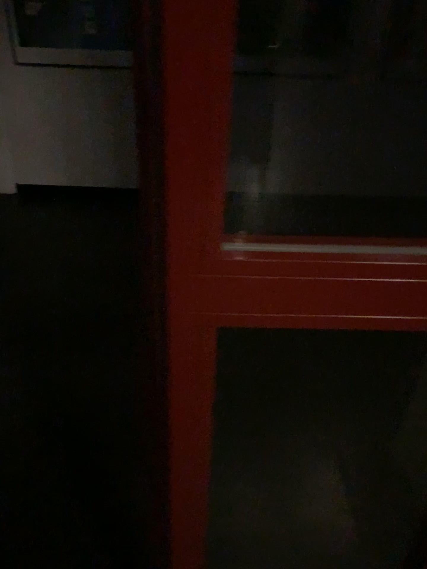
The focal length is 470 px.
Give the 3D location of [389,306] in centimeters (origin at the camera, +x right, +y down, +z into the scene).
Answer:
(20, 3, 53)

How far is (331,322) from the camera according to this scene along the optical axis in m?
0.55

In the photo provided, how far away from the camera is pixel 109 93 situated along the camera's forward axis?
294cm

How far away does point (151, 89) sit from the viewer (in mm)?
440

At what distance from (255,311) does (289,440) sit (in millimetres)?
1254

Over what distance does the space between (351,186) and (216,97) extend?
10.1 feet

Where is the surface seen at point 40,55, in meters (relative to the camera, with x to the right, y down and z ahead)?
(-1.03, -1.33, 2.82)

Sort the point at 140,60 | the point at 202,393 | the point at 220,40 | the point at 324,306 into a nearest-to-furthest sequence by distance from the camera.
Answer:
the point at 220,40, the point at 140,60, the point at 324,306, the point at 202,393

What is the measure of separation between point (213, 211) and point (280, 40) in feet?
8.92

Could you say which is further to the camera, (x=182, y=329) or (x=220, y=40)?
(x=182, y=329)

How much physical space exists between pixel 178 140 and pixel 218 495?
1304 millimetres

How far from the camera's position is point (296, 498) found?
57.6 inches

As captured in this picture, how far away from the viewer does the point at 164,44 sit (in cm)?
39

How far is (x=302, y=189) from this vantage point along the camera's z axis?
3.29 meters

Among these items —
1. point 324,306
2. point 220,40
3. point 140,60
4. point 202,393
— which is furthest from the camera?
point 202,393

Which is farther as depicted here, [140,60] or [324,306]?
[324,306]

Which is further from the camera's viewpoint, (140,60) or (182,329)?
(182,329)

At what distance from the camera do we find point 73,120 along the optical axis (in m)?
3.04

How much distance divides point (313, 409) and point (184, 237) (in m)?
1.46

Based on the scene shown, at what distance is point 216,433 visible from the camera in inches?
66.2

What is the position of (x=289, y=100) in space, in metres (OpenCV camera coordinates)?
(0.48, -1.13, 2.99)

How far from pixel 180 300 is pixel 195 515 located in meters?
0.42

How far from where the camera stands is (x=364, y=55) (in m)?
2.86
